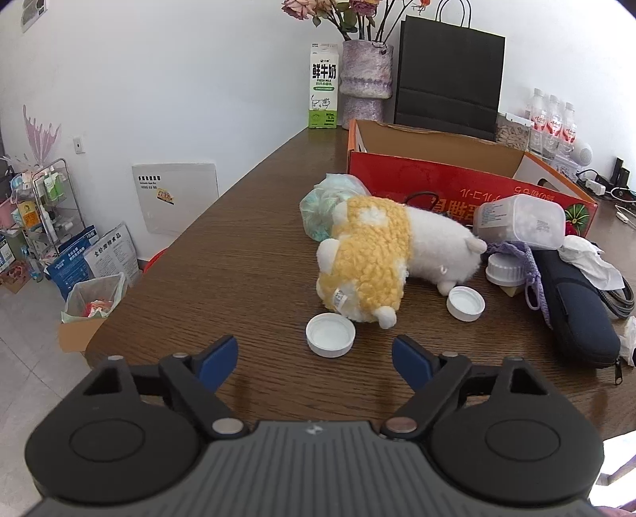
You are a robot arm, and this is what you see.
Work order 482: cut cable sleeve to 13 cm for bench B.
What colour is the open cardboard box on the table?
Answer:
The open cardboard box is red on the outside.
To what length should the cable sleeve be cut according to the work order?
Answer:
13 cm
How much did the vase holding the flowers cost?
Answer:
I can't tell what the vase cost from the photo.
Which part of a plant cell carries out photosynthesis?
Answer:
The chloroplast
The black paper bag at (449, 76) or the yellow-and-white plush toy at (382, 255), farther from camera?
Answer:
the black paper bag
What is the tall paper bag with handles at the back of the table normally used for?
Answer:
It is normally used for carrying shopping or gifts.
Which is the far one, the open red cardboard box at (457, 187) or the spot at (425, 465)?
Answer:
the open red cardboard box at (457, 187)
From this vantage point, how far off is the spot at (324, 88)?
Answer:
26.3 in
